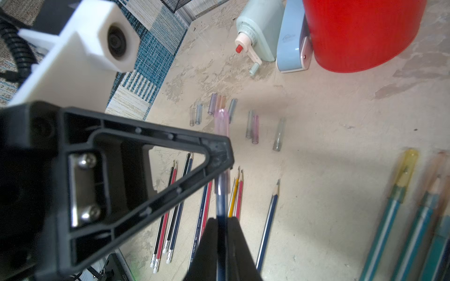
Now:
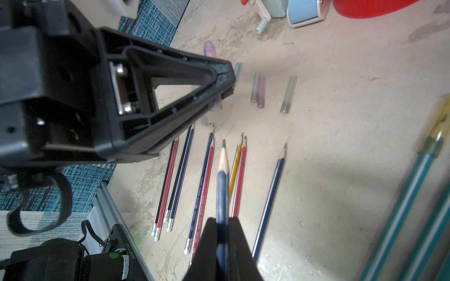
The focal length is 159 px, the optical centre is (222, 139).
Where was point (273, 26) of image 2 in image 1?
[264, 68]
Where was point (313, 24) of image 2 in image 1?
[298, 72]
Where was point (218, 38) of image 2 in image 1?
[214, 72]
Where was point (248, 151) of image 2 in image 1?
[244, 185]
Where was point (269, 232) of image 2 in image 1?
[266, 266]
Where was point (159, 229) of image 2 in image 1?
[158, 260]
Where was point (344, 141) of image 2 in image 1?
[328, 181]
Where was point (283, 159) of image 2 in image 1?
[277, 195]
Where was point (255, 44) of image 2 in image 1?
[248, 82]
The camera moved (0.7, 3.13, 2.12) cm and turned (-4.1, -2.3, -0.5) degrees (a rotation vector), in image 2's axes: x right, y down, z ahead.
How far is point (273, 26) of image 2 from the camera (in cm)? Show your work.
Match in image 1: (264, 68)
Lens distortion: small, but non-square pixels can throw off triangulation
Estimated depth ≈ 26.6 cm
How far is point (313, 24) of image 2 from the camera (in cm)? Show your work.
Match in image 1: (298, 72)
Lens distortion: small, but non-square pixels can throw off triangulation
Estimated depth ≈ 22.0 cm
